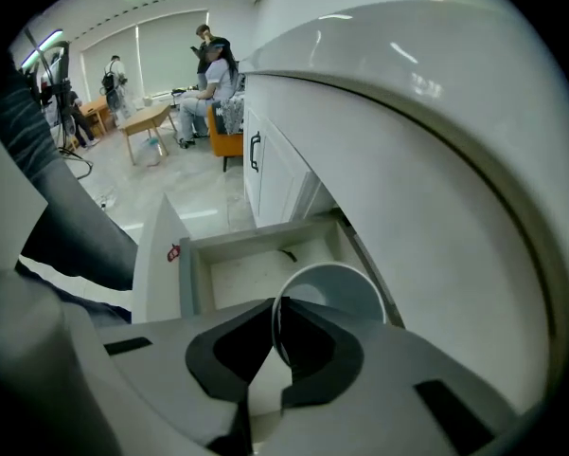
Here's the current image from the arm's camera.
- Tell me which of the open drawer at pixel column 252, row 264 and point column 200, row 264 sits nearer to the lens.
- Point column 200, row 264.
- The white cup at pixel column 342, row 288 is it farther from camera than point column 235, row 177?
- No.
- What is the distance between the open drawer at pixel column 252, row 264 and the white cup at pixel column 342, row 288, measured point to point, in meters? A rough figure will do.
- About 0.15m.
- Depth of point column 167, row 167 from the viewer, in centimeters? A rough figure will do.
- About 101cm.
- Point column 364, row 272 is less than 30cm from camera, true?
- Yes.
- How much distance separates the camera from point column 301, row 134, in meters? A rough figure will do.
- About 0.17m.
